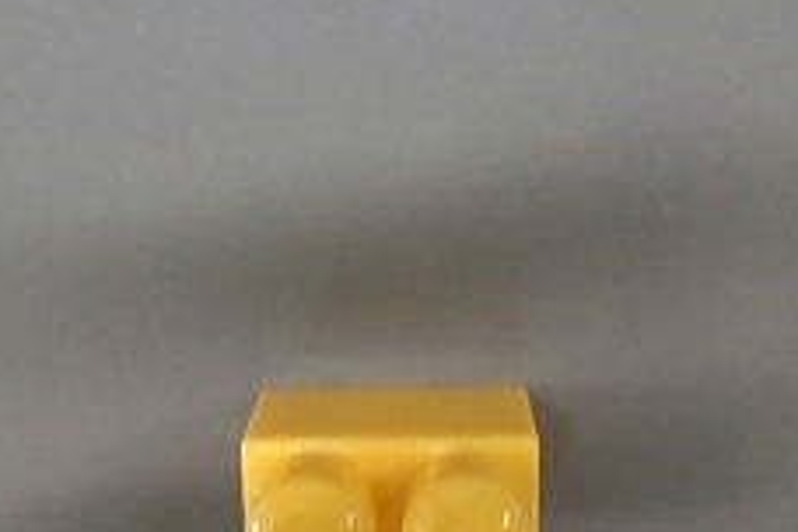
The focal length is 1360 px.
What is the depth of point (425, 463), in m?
0.280
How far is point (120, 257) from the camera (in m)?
0.313
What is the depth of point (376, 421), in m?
0.292
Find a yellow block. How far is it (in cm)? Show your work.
Pixel: (372, 481)
Opposite edges: (243, 495), (537, 495)
Size in pixels = 537 - 243 = 294 px
True size ≈ 6.0 cm
Depth = focal length · true size / size in pixels = 1360 · 6.0 / 294 = 27.8 cm
